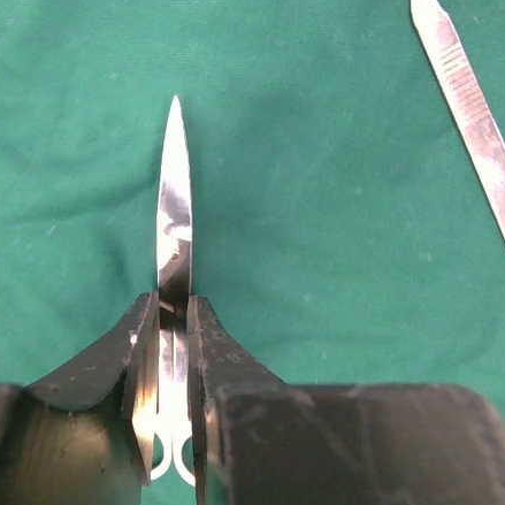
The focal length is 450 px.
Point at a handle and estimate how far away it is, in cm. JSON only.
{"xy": [483, 143], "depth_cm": 13.4}
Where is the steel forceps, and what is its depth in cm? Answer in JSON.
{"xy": [175, 206], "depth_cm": 14.2}
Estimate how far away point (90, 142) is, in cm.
14.2
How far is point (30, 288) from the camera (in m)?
0.16
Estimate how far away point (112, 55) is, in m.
0.14
